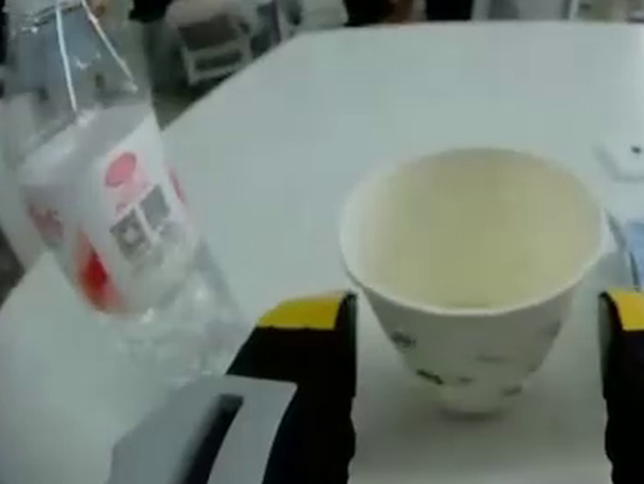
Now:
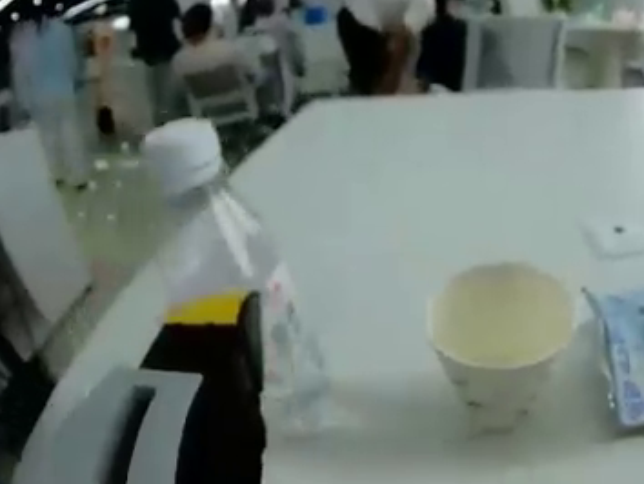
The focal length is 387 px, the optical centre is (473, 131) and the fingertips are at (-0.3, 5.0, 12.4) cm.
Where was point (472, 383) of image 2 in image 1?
[423, 340]
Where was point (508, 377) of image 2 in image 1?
[489, 329]
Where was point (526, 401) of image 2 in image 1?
[520, 370]
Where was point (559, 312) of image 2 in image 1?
[580, 222]
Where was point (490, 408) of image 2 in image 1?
[457, 382]
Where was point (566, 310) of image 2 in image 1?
[591, 221]
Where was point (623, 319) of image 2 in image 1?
out of view
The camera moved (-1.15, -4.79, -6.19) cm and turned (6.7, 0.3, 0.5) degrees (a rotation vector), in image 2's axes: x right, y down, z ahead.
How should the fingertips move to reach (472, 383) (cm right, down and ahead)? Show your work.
Match in image 1: (423, 340)
Lens distortion: significant, but it mostly cancels in the depth
Corrected for the turn = (423, 340) rotated by (-6.7, -0.3, -0.5) degrees = (419, 403)
Shift in x = 419 - 472 = -53 px
Pixels from centre = 419 - 473 = -54 px
Depth = (focal length * move right - pixels from centre * move ahead) / shift = (387 * (-1.15) - (-54) * (-6.19)) / (-53) = (-445.05 - 334.26) / (-53) = -779.31 / (-53) = 14.7 cm
Right of the camera ≈ -0.1 cm
Down from the camera ≈ 11.3 cm
Offset = (right, down, depth) - fingertips = (-0.1, 11.3, 14.7) - (-0.3, 5.0, 12.4) = (0.2, 6.3, 2.3) cm
Would closing now pinch that exact spot? no
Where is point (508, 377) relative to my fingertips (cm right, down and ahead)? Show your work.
Match in image 1: (489, 329)
Lens distortion: too large to triangulate
Depth by eye ≈ 13.7 cm
Right of the camera ≈ 1.4 cm
Down from the camera ≈ 10.3 cm
Offset = (right, down, depth) - fingertips = (1.4, 10.3, 13.7) - (-0.3, 5.0, 12.4) = (1.7, 5.3, 1.3) cm
Would closing now pinch that exact spot? no
